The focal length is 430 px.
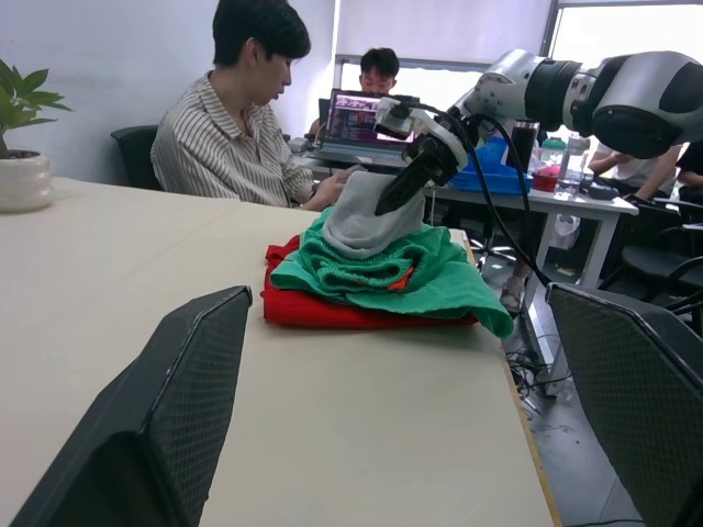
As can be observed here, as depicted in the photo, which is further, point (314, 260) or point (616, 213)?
point (616, 213)

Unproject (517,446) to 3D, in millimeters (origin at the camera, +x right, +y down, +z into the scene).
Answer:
(110, 121, 284)

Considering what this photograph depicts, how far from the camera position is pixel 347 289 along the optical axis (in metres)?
0.42

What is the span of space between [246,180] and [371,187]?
23.91 inches

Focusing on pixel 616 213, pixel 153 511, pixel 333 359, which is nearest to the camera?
pixel 153 511

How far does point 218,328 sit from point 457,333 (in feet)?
1.18

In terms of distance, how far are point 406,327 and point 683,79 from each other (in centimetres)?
29.2

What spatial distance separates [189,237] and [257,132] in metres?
0.53

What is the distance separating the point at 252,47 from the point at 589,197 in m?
0.92

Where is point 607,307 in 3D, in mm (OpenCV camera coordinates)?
(48, 8, 80)

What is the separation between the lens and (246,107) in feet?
3.23

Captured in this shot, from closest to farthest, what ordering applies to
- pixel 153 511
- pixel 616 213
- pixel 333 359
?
pixel 153 511 → pixel 333 359 → pixel 616 213

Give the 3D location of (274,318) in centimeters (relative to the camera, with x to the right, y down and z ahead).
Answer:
(-6.9, 5.0, 38.6)

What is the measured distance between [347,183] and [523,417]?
0.29m

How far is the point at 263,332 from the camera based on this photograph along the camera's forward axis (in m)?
0.38

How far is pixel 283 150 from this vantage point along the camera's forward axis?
1.15m

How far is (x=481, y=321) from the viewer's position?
1.253 feet

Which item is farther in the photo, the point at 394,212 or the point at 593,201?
the point at 593,201

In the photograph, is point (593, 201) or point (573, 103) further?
point (593, 201)

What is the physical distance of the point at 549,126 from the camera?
0.41m

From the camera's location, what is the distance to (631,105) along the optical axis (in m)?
0.33

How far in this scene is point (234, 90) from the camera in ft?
3.11

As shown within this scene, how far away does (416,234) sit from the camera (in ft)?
1.62
